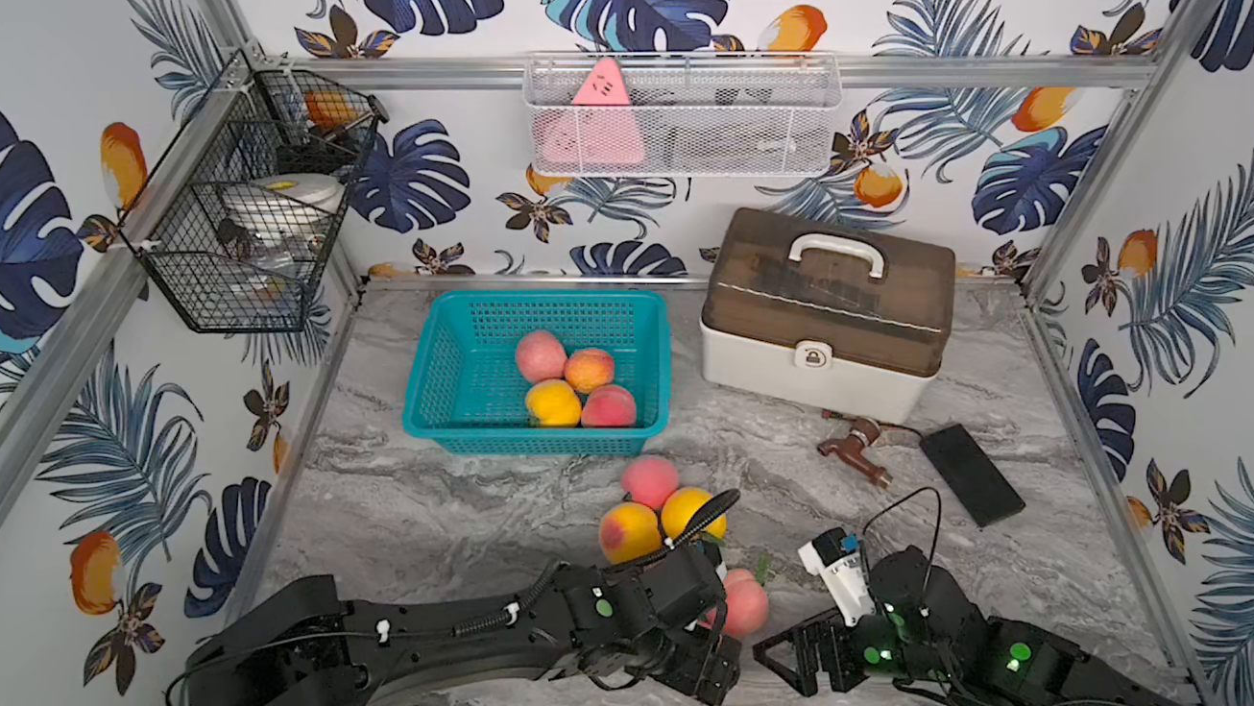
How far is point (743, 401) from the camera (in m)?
1.084
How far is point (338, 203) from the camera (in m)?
0.838
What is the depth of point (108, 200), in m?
0.723
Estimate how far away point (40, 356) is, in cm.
63.0
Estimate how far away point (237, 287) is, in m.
0.825
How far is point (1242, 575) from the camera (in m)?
0.824
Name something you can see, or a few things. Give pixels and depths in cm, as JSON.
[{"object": "white bowl in wire basket", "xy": [278, 206], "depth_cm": 81.1}, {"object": "black phone", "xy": [982, 487], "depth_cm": 98.2}, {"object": "brown white storage box", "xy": [848, 316], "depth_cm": 91.5}, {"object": "pink triangle object", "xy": [600, 127], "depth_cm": 90.9}]
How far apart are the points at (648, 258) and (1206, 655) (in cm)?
95.4
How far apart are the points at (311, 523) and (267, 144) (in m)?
0.514
